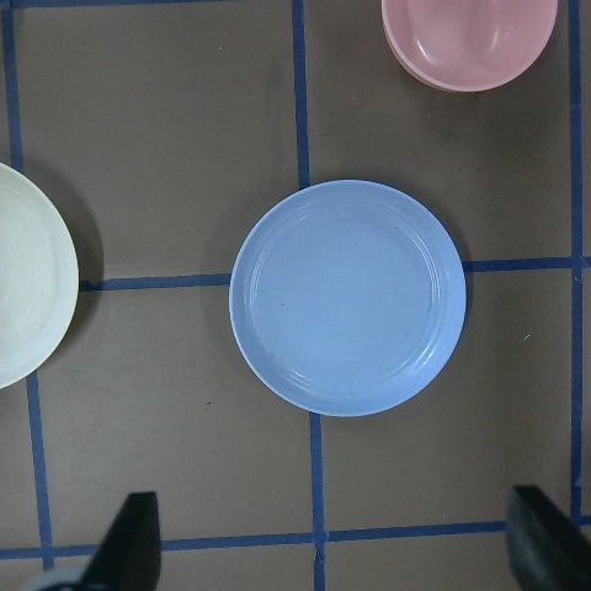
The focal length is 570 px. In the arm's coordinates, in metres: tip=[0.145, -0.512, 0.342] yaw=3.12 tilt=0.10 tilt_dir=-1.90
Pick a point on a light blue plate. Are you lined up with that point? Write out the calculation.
Light blue plate: pixel (349, 282)
Where the gripper would land: (291, 354)
Error right in the picture ≈ 0.052 m
Error up in the picture ≈ 0.062 m
Picture right, in the arm's axes = (cos(yaw), sin(yaw)) = (cos(3.12), sin(3.12)) = (-1.000, 0.022)
Picture up, in the arm's axes = (-sin(yaw), cos(yaw)) = (-0.022, -1.000)
Move = error right × picture right + error up × picture up = 0.052 × (-1.000, 0.022) + 0.062 × (-0.022, -1.000) = (-0.053, -0.061) m
Goal = tip + move = (0.145, -0.512) + (-0.053, -0.061) = (0.092, -0.573) m
Length of the move = √((-0.053)² + (-0.061)²) = 0.081 m
Lined up (within 0.02 m)? 0.081 ≥ 0.02, so no
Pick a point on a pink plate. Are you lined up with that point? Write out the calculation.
Pink plate: pixel (469, 46)
Where the gripper would land: (291, 354)
Error right in the picture ≈ 0.156 m
Error up in the picture ≈ 0.259 m
Picture right, in the arm's axes = (cos(yaw), sin(yaw)) = (cos(3.12), sin(3.12)) = (-1.000, 0.022)
Picture up, in the arm's axes = (-sin(yaw), cos(yaw)) = (-0.022, -1.000)
Move = error right × picture right + error up × picture up = 0.156 × (-1.000, 0.022) + 0.259 × (-0.022, -1.000) = (-0.162, -0.256) m
Goal = tip + move = (0.145, -0.512) + (-0.162, -0.256) = (-0.017, -0.768) m
Length of the move = √((-0.162)² + (-0.256)²) = 0.303 m
Lined up (within 0.02 m)? 0.303 ≥ 0.02, so no
